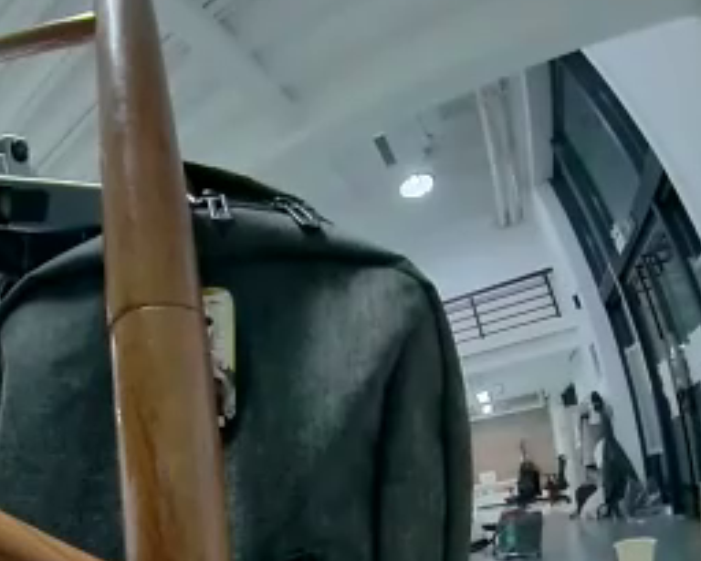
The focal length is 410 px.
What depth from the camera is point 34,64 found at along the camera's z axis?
1399 millimetres

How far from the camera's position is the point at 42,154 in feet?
5.766

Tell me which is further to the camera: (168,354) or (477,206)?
(477,206)

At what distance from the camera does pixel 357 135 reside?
2.123 meters

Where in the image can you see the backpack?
(310, 447)

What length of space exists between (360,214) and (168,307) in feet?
18.987

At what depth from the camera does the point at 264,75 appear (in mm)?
1891

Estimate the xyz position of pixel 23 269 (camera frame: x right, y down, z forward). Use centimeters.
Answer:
(-21.4, -2.3, 23.0)

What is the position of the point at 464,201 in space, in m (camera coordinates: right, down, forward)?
(1.539, -1.085, 6.219)

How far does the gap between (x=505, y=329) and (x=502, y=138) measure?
247.3 cm

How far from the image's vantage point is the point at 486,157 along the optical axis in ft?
18.673

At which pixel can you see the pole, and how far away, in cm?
(141,340), 12.2 cm

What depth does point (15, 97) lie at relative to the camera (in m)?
1.461

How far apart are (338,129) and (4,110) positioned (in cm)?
150.2

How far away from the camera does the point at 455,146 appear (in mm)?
5433

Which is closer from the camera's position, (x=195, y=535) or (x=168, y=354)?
(x=195, y=535)

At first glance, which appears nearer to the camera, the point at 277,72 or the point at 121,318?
the point at 121,318

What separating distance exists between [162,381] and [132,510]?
0.139 ft

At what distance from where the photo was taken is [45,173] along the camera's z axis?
6.087 feet
